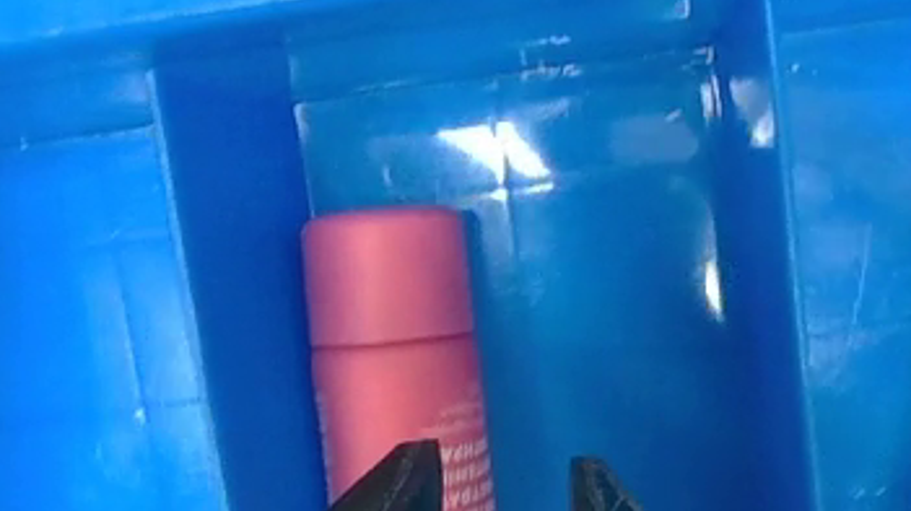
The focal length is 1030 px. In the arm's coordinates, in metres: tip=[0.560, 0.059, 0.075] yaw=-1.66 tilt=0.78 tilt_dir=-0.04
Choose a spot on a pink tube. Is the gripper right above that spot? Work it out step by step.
Pink tube: at (398, 377)
Where the gripper would land: (526, 416)
Gap right in the picture ≈ -0.020 m
Gap up in the picture ≈ 0.011 m
Picture right, in the arm's axes = (cos(yaw), sin(yaw)) = (cos(-1.66), sin(-1.66)) = (-0.089, -0.996)
Picture up, in the arm's axes = (-sin(yaw), cos(yaw)) = (0.996, -0.089)
Move = gap right × picture right + gap up × picture up = -0.020 × (-0.089, -0.996) + 0.011 × (0.996, -0.089) = (0.013, 0.019) m
Goal = tip + move = (0.560, 0.059) + (0.013, 0.019) = (0.573, 0.078) m
Length of the move = √(0.013² + 0.019²) = 0.023 m
Lined up (within 0.02 m)? 0.023 ≥ 0.02, so no
